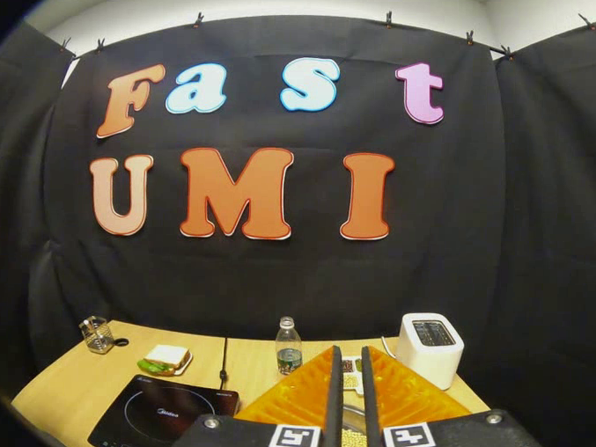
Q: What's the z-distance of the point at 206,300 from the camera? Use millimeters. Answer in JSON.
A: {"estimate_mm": 853}
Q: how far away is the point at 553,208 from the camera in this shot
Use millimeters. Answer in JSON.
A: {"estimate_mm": 625}
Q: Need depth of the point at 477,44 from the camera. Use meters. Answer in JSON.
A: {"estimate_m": 0.801}
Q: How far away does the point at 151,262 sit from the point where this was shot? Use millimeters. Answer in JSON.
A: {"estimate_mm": 851}
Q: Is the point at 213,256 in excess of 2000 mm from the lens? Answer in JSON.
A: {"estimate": false}
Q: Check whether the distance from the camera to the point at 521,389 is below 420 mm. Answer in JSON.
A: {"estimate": false}
